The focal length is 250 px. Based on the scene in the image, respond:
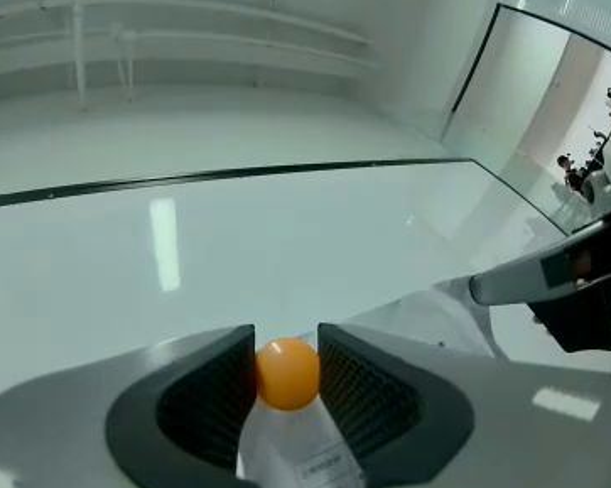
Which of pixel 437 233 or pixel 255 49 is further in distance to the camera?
pixel 255 49

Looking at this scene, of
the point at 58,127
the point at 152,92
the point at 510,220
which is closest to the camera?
the point at 510,220

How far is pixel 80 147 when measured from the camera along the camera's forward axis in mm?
746

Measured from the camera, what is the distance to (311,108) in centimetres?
173.6

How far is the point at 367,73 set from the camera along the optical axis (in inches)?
81.84

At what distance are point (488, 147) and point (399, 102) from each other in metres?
1.085

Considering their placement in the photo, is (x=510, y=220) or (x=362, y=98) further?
(x=362, y=98)

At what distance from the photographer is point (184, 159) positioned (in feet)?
2.862

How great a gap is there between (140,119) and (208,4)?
3.080 feet

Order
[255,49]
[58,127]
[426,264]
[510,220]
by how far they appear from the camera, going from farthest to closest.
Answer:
[255,49]
[58,127]
[510,220]
[426,264]

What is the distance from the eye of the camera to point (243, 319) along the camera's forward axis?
207mm

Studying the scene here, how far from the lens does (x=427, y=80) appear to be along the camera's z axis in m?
1.691

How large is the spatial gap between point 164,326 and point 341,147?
132.6 centimetres

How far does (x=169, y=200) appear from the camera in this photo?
26.6 centimetres

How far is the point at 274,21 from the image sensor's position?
155.2 cm

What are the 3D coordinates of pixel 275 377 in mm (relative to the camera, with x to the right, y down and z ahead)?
(-12, 57, 104)

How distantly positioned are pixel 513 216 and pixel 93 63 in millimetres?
2305

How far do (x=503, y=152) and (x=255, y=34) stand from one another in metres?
1.948

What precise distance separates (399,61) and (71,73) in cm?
255.7

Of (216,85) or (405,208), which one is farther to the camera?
(216,85)

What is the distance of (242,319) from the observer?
20.7 cm

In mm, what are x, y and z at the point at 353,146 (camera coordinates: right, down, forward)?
(286, -564, 1393)

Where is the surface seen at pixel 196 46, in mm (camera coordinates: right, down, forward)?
(-710, -1277, 1269)
